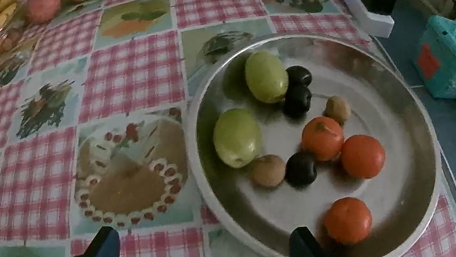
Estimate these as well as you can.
the green fruit @ (237, 137) physical width ... 4 centimetres.
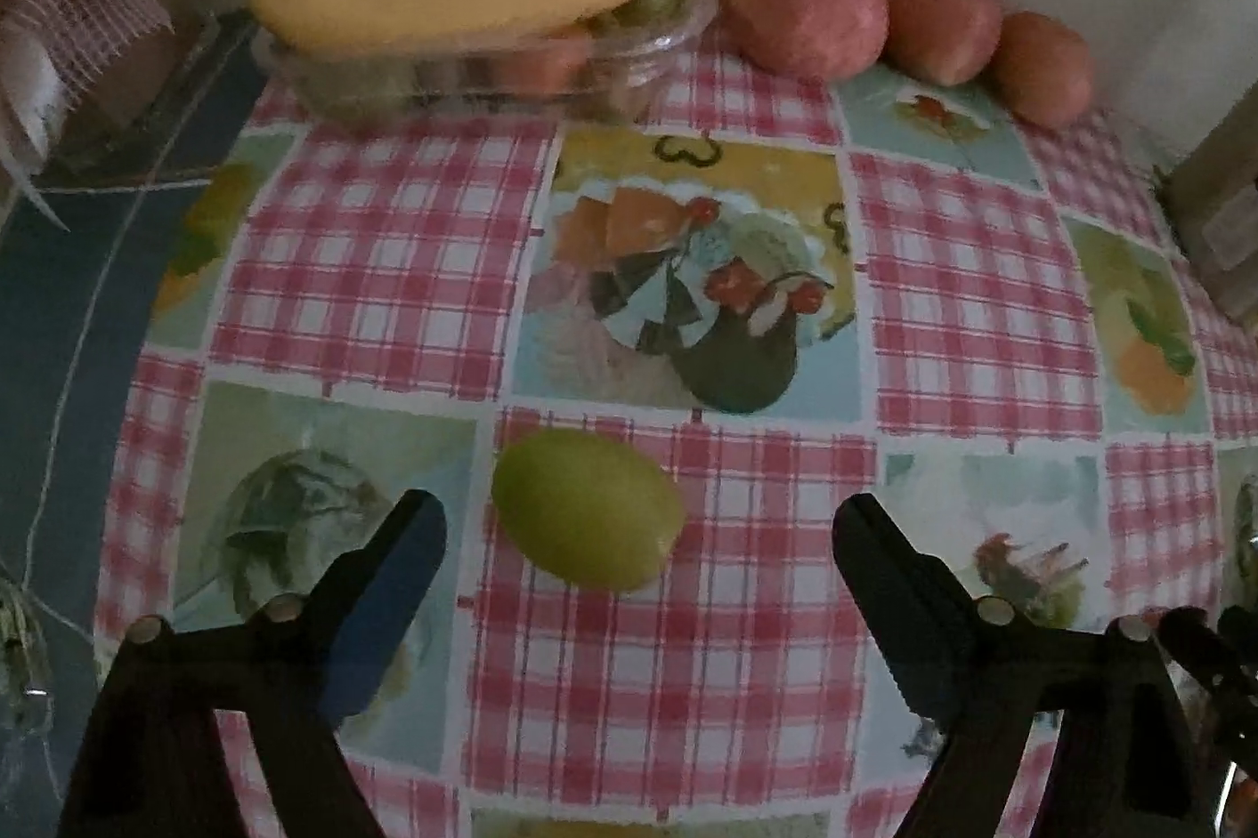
the green oval fruit @ (588, 510) physical width ... 5 centimetres.
